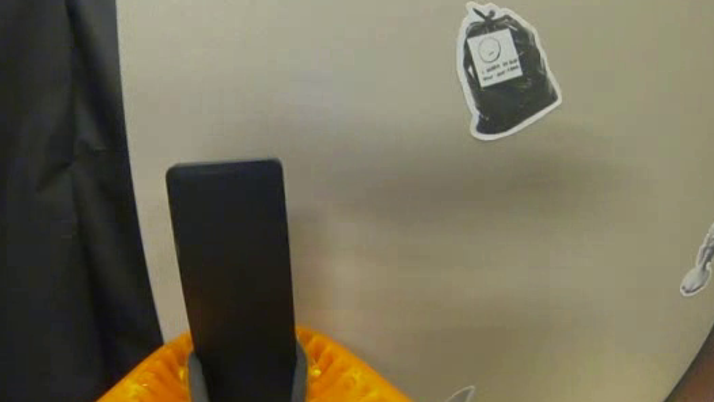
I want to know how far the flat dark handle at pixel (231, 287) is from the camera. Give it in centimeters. 12.3cm
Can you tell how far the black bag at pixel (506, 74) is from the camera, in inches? 5.7in
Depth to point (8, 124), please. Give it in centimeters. 84.1cm
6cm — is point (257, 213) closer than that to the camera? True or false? False
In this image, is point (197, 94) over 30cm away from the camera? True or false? False
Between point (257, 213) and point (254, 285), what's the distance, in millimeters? 25mm
